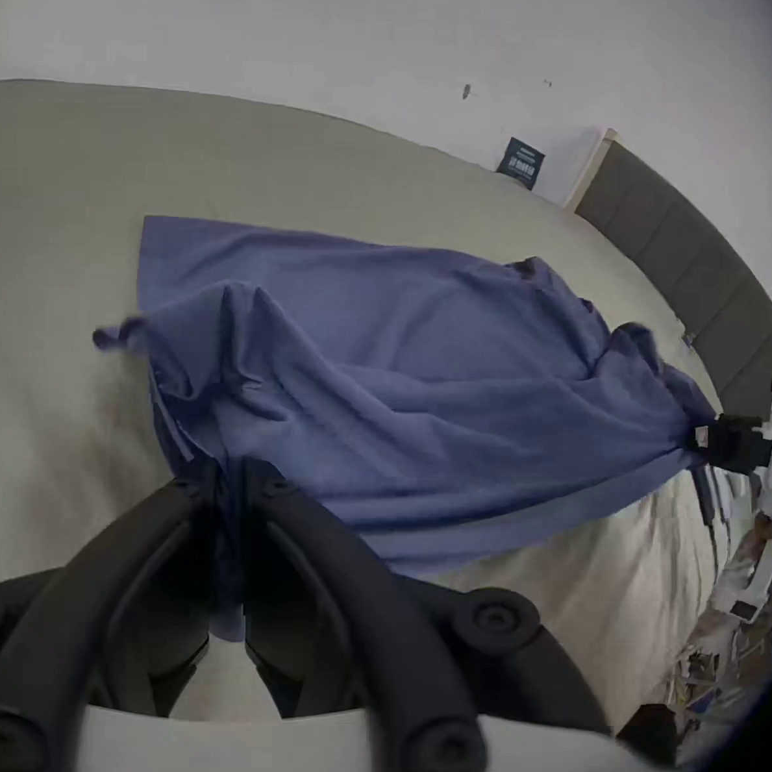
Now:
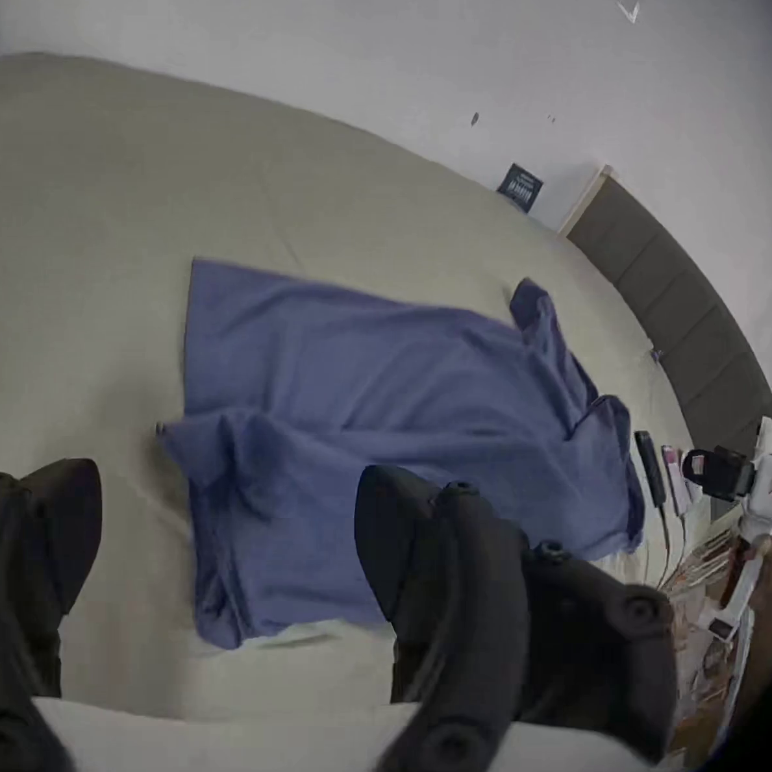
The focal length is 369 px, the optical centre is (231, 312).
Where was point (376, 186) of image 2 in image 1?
[392, 195]
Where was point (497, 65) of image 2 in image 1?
[485, 31]
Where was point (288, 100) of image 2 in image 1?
[257, 96]
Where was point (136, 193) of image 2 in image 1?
[75, 273]
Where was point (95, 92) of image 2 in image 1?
[23, 121]
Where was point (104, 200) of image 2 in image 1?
[29, 297]
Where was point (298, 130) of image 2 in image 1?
[280, 132]
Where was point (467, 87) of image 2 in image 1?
[456, 59]
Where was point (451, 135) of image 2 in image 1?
[443, 114]
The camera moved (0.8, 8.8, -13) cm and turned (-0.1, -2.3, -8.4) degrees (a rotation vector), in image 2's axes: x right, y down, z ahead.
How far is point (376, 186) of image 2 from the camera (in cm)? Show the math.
In image 1: (392, 195)
Lens distortion: too large to triangulate
Estimated depth ≈ 56.2 cm
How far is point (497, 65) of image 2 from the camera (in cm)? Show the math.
In image 1: (485, 31)
Lens distortion: too large to triangulate
Estimated depth ≈ 67.1 cm
